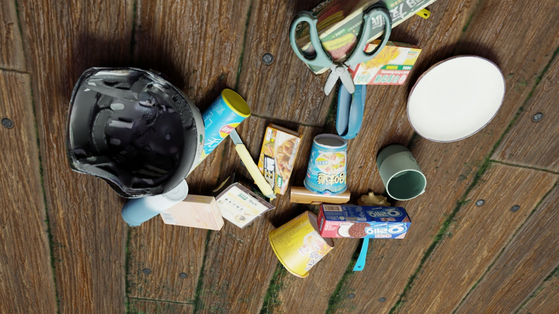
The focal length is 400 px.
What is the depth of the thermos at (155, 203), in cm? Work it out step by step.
Edges: (123, 219), (186, 182)
Real size across the view ≈ 16.1 cm
Size in the image = √((186 − 123)² + (219 − 182)²) = 73 px
Distance = focal length × real size ÷ size in the image = 400 × 16.1 ÷ 73 = 88.2 cm
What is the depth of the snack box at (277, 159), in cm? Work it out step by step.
Edges: (291, 130), (274, 192)
Real size across the view ≈ 14.2 cm
Size in the image = √((291 − 274)² + (192 − 130)²) = 64 px
Distance = focal length × real size ÷ size in the image = 400 × 14.2 ÷ 64 = 88.8 cm
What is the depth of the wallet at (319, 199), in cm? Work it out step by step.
Edges: (290, 194), (350, 197)
Real size across the view ≈ 13.8 cm
Size in the image = √((350 − 290)² + (197 − 194)²) = 60 px
Distance = focal length × real size ÷ size in the image = 400 × 13.8 ÷ 60 = 92.0 cm
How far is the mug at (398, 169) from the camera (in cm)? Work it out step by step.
Edges: (386, 146), (412, 198)
Real size across the view ≈ 12.7 cm
Size in the image = √((412 − 386)² + (198 − 146)²) = 58 px
Distance = focal length × real size ÷ size in the image = 400 × 12.7 ÷ 58 = 87.6 cm
